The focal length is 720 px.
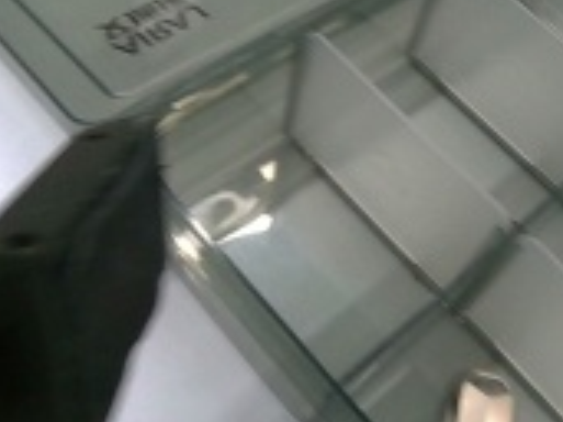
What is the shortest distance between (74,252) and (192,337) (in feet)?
0.32

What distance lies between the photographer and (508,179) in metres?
0.20

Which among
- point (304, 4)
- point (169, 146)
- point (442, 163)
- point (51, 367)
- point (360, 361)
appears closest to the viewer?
point (51, 367)

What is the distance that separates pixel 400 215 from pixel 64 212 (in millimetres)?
106

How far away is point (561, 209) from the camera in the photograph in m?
0.19

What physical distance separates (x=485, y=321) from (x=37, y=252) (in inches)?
4.77

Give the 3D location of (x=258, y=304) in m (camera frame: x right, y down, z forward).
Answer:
(-0.004, 0.016, 0.127)

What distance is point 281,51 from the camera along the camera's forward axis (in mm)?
159

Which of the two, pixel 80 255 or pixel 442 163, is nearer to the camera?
pixel 80 255

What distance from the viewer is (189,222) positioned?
0.13 meters

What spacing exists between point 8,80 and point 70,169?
124 mm

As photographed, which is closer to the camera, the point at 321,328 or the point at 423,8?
the point at 321,328

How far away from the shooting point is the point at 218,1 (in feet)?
0.71

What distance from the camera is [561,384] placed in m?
0.15

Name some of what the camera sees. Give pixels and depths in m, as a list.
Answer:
- box wall (241, 304): 0.131 m

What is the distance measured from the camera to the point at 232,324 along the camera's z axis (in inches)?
6.40

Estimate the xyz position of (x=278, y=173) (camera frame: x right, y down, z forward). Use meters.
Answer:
(0.000, -0.010, 0.189)

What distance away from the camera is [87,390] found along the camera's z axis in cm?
7.6
